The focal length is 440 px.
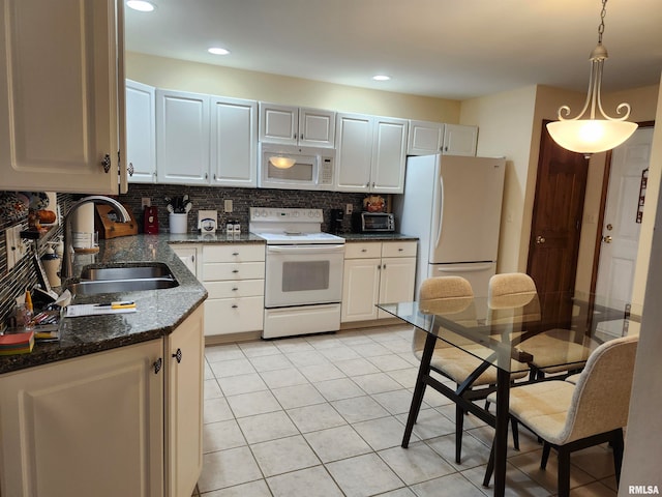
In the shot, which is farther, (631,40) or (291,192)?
(291,192)

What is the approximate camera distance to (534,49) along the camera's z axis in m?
3.14

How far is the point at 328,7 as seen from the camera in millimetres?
2576

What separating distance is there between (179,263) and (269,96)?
7.23 feet

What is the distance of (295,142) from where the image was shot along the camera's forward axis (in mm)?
4070

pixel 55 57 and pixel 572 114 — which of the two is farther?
pixel 572 114

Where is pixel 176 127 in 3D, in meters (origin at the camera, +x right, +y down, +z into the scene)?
(-1.28, -0.99, 3.66)

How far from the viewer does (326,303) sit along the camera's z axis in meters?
4.10

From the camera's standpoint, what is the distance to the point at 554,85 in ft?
13.5

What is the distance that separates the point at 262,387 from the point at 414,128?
296cm

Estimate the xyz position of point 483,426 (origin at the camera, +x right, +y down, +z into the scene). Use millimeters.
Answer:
(906, 1053, 2633)

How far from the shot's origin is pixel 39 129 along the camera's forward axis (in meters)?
1.31

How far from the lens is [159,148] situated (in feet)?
11.9

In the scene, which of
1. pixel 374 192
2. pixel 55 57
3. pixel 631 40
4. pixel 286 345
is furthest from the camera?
pixel 374 192

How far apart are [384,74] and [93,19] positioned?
2.98 meters

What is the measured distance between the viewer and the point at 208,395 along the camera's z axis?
9.39 ft

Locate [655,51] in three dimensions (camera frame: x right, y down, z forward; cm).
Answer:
(226, -137, 309)

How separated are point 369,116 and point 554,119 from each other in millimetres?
1769

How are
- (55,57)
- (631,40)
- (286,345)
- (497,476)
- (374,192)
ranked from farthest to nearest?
(374,192) > (286,345) > (631,40) > (497,476) > (55,57)

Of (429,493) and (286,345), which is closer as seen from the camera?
(429,493)

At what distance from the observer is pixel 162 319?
1.52 meters

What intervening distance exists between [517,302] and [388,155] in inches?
88.0

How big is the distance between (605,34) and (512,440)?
2557 mm
